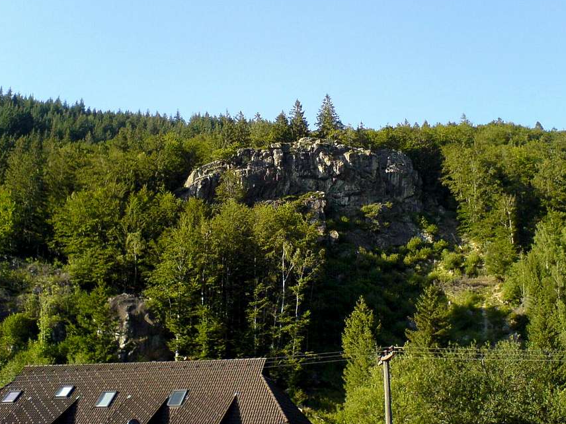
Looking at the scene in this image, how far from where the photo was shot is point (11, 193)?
78001 millimetres

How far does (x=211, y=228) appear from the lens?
62647 mm

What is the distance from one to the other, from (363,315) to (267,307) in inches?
375

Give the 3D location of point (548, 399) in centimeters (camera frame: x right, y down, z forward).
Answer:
(1603, 1136, 4092)

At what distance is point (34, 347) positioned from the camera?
179ft

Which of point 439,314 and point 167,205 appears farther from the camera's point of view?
point 167,205

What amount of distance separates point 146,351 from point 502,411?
96.3 ft

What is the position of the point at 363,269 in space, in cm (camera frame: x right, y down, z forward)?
(866, 618, 7263)

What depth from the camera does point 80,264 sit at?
65181 mm

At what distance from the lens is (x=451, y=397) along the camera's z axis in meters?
36.6

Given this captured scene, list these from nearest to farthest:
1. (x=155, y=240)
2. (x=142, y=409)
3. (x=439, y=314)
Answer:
(x=142, y=409) → (x=439, y=314) → (x=155, y=240)

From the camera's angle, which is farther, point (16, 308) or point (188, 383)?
point (16, 308)

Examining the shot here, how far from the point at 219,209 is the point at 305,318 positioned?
2348 cm

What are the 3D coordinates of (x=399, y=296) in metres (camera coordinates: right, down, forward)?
(11.54, 8.45, 67.54)

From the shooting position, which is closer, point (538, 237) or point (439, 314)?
point (439, 314)

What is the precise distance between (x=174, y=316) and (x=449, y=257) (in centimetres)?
3197

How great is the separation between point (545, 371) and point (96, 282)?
40.1 metres

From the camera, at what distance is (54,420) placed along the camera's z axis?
35609mm

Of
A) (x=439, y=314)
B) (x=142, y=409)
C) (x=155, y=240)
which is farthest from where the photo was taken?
(x=155, y=240)

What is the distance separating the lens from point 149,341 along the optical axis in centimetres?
5572

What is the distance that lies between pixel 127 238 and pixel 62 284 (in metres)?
7.49

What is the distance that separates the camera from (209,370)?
37197 mm

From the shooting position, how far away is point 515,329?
61.3 meters
